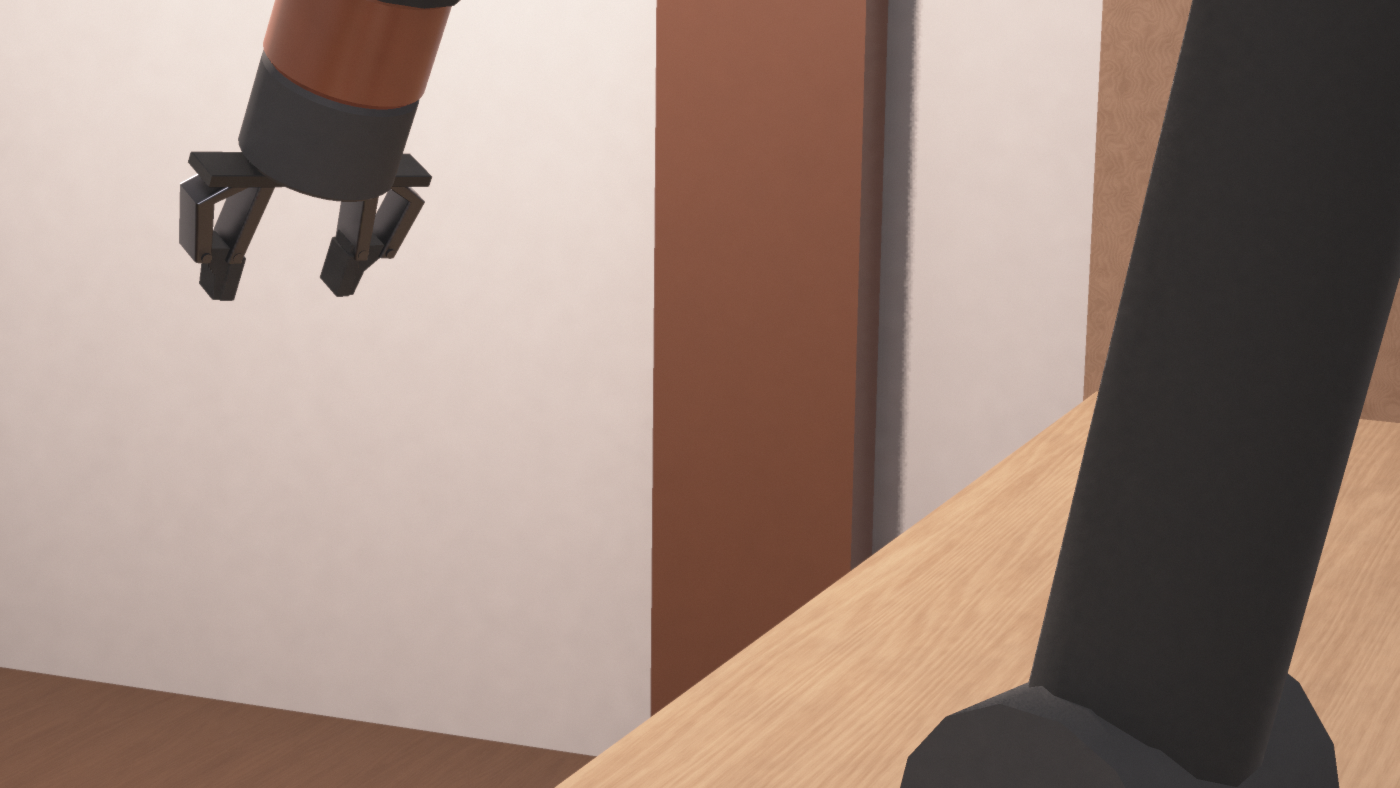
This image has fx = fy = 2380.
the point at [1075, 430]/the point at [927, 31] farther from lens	the point at [927, 31]
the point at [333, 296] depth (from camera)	3.64 m
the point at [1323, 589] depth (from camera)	1.55 m
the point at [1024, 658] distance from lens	1.41 m
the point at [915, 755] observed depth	0.78 m
